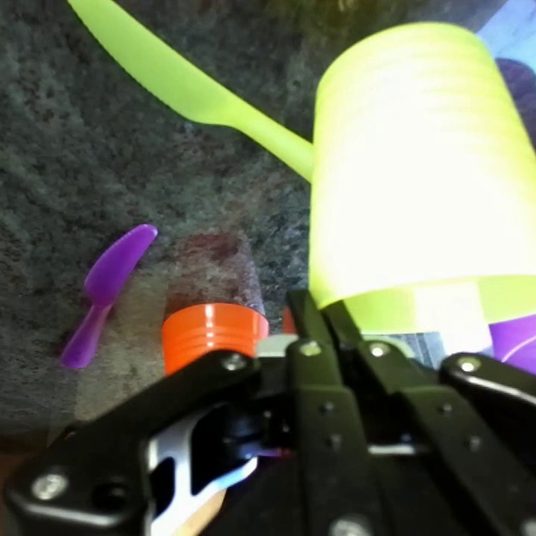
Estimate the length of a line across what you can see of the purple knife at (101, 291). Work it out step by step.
True size ≈ 2.3 cm
Edges: (84, 282), (115, 299)
Apparent size = sqrt((115 - 84)^2 + (299 - 282)^2) = 35 px
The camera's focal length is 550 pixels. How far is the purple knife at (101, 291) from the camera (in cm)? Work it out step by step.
Distance from the camera = focal length * true size / apparent size = 550 * 2.3 / 35 = 36.1 cm
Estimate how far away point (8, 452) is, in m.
0.60
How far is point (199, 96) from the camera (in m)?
0.22
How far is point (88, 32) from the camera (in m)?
0.20
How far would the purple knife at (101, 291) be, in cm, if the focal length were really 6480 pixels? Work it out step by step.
Distance from the camera = focal length * true size / apparent size = 6480 * 2.3 / 35 = 425.8 cm
